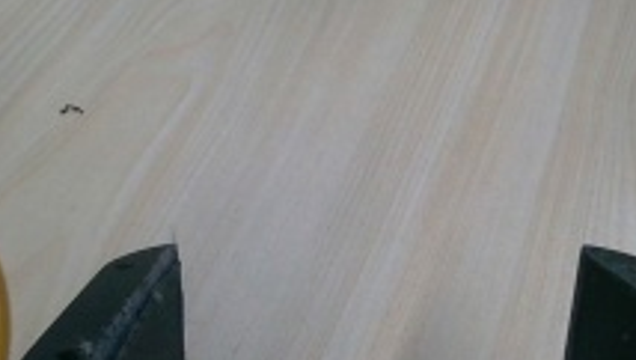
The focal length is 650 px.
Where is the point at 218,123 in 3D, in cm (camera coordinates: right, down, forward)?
(-3.4, -1.9, 22.5)

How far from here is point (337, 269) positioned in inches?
7.42

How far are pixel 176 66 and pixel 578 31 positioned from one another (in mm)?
148

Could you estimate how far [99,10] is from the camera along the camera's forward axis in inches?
10.42

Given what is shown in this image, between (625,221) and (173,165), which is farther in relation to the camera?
(173,165)

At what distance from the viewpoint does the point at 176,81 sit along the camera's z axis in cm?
23.8

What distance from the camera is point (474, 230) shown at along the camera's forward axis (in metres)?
0.194

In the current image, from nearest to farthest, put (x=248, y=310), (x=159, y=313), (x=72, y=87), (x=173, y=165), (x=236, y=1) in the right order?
(x=159, y=313) → (x=248, y=310) → (x=173, y=165) → (x=72, y=87) → (x=236, y=1)

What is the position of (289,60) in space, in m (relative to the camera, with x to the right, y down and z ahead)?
(-0.010, -0.043, 0.241)

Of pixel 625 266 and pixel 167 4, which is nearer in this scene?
pixel 625 266

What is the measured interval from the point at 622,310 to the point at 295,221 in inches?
4.82

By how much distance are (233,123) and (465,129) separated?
0.078 m

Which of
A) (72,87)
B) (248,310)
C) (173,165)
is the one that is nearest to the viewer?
(248,310)

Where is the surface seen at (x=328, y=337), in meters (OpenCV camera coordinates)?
(0.003, 0.044, 0.176)

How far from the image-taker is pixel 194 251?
19.5cm

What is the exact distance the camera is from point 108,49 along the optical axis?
251 millimetres

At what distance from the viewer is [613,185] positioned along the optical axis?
7.90 inches

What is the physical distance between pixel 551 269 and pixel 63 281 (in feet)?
0.473

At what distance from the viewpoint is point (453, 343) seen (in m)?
0.173

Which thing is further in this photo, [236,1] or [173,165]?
[236,1]

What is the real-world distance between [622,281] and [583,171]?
4.94 inches

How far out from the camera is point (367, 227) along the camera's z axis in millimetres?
197

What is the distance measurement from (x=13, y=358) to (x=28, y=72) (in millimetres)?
115
